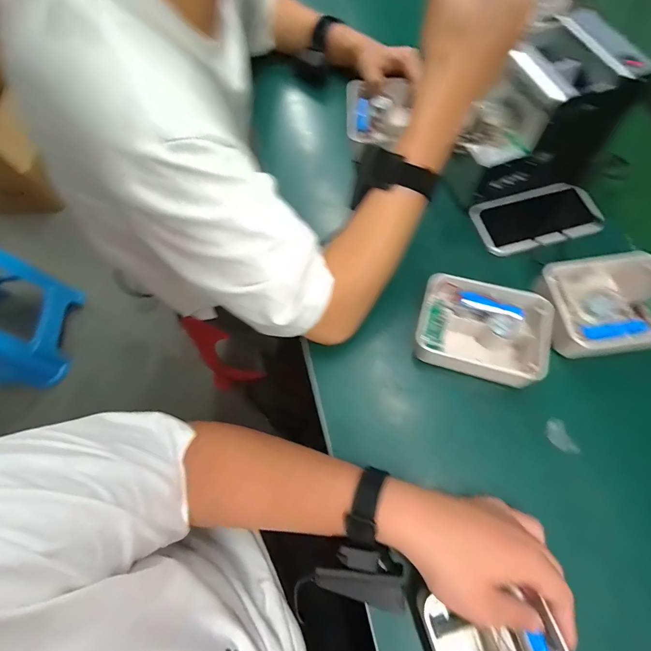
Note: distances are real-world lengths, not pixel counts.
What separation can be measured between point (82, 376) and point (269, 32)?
48.54 inches

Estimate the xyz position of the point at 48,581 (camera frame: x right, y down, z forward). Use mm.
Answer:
(-133, 123, 169)

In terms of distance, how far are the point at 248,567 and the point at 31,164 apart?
1790 mm

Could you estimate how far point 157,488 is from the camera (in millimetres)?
277

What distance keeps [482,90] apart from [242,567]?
1.842 feet

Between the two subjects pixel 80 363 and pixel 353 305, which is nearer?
pixel 353 305

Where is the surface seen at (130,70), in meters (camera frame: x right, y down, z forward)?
(-0.135, -0.177, 0.245)

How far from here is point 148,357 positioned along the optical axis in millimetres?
1345

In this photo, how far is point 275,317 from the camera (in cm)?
34.5

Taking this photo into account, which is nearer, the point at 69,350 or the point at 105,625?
the point at 105,625

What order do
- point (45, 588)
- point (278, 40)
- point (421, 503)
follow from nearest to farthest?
point (45, 588) < point (421, 503) < point (278, 40)

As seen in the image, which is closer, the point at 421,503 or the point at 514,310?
the point at 421,503

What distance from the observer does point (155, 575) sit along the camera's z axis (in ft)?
0.841

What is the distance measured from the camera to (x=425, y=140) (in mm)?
338

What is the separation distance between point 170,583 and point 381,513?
0.171 m

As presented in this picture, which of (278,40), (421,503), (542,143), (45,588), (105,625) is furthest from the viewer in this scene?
(278,40)

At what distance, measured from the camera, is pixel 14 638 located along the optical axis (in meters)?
0.152

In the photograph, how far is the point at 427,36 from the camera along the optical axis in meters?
0.324

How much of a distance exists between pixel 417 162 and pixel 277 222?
0.495 ft

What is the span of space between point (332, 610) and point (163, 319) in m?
1.168

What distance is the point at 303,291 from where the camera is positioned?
335 mm

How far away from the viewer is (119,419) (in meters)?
0.325

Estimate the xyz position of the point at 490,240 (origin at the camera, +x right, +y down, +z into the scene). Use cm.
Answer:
(21.5, -11.1, 46.1)
